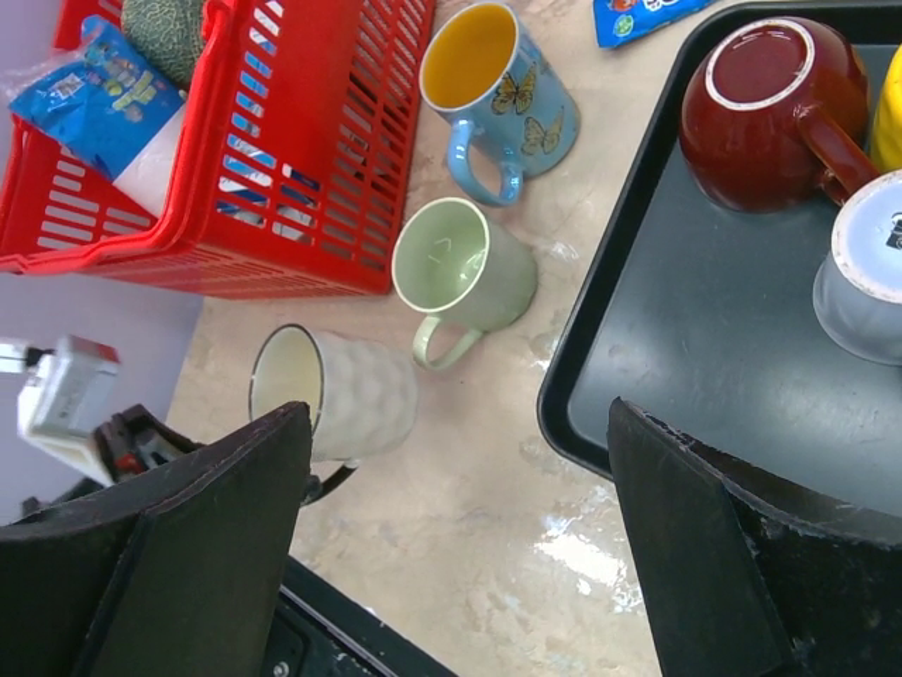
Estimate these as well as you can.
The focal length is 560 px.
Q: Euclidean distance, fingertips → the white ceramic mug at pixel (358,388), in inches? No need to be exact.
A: 8 inches
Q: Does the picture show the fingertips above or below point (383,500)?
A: above
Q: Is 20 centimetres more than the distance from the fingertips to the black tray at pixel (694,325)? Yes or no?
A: no
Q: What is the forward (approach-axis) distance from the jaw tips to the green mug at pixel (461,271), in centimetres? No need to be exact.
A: 28 centimetres
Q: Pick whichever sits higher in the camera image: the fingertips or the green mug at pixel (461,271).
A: the green mug at pixel (461,271)
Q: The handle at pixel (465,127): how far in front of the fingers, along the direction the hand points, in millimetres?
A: 290 millimetres
